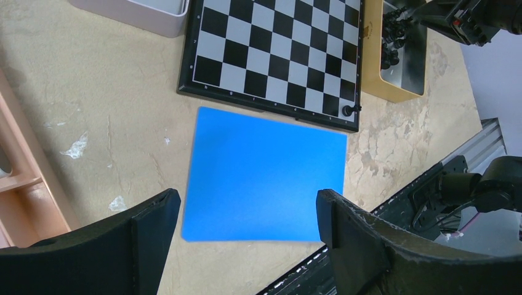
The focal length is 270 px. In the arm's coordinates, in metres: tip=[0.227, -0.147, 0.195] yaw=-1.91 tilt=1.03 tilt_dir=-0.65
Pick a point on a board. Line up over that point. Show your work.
Board: pixel (274, 49)
Spot straight below the gripper: (187, 188)
Error right in the image ≈ 0.105 m
Error up in the image ≈ 0.187 m
Image right, in the arm's axes = (cos(yaw), sin(yaw)) = (cos(-1.91), sin(-1.91)) = (-0.333, -0.943)
Image up, in the arm's axes = (-sin(yaw), cos(yaw)) = (0.943, -0.333)
Move = error right × image right + error up × image up = 0.105 × (-0.333, -0.943) + 0.187 × (0.943, -0.333) = (0.141, -0.161) m
Goal = tip + move = (0.227, -0.147) + (0.141, -0.161) = (0.368, -0.308) m
Length of the move = √(0.141² + (-0.161)²) = 0.214 m
Lined up before moving (within 0.02 m)? 0.214 ≥ 0.02, so no
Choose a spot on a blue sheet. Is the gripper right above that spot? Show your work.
Blue sheet: pixel (265, 161)
Spot straight below the gripper: (187, 188)
Error right in the image ≈ 0.100 m
Error up in the image ≈ 0.034 m
Image right, in the arm's axes = (cos(yaw), sin(yaw)) = (cos(-1.91), sin(-1.91)) = (-0.333, -0.943)
Image up, in the arm's axes = (-sin(yaw), cos(yaw)) = (0.943, -0.333)
Move = error right × image right + error up × image up = 0.100 × (-0.333, -0.943) + 0.034 × (0.943, -0.333) = (-0.001, -0.106) m
Goal = tip + move = (0.227, -0.147) + (-0.001, -0.106) = (0.226, -0.253) m
Length of the move = √((-0.001)² + (-0.106)²) = 0.106 m
Lined up (within 0.02 m)? 0.106 ≥ 0.02, so no
